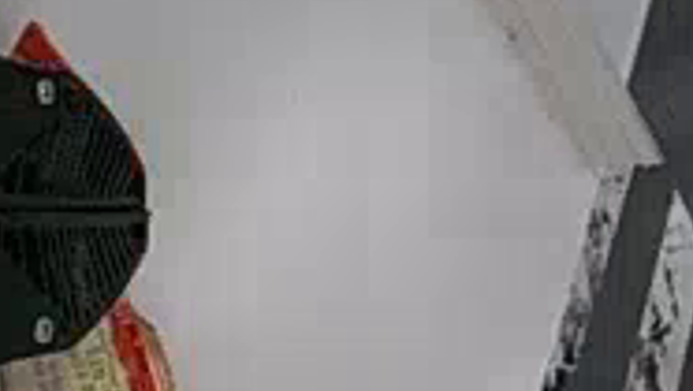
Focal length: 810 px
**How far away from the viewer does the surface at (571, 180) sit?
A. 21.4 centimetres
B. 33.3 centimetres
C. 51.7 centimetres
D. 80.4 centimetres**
C

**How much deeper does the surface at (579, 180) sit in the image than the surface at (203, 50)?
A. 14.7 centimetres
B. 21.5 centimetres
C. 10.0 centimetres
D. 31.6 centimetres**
B

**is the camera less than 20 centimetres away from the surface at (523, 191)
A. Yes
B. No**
B

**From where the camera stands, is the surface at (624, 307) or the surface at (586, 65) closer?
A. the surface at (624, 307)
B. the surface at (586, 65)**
B

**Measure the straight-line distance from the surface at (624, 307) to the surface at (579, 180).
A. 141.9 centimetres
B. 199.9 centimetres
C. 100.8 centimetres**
B

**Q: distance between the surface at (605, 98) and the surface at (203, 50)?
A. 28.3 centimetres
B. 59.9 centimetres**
A

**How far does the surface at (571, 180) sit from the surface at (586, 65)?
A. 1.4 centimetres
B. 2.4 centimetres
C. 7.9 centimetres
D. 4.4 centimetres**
C

